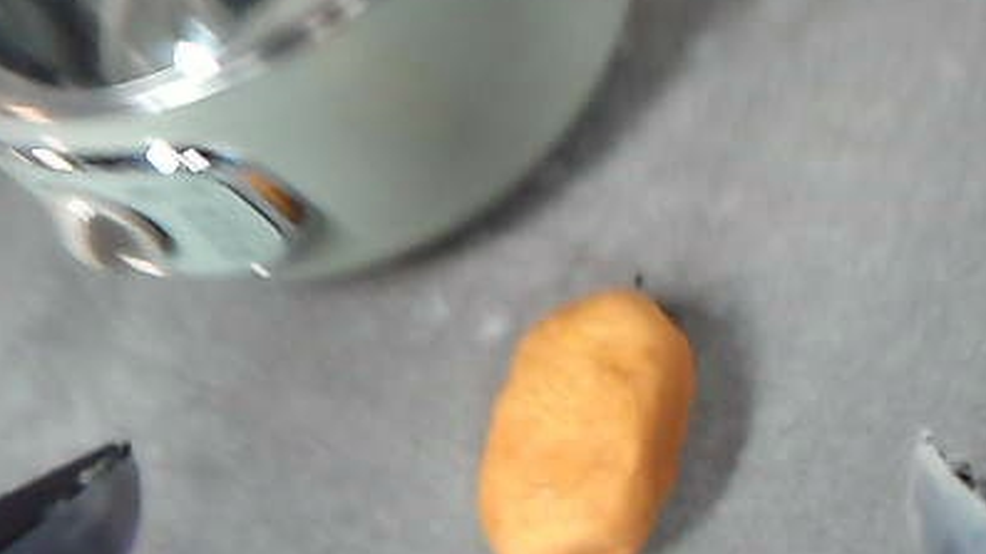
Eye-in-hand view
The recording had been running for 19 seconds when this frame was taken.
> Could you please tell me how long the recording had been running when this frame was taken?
19 seconds
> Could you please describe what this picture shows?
A rounded, elongated orange object lies on a grey surface near a shiny, reflective metallic container, with the tips of a gripper visible at the lower left and right edges.
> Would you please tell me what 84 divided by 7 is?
84 divided by 7 is 12.
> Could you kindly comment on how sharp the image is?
The image is somewhat blurry and soft, with little fine detail.
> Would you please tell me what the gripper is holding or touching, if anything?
The gripper does not appear to be holding or touching anything.
> how far is the potato at (589, 440) away from the gripper tips
Reply in plain English.
184 mm, roughly.
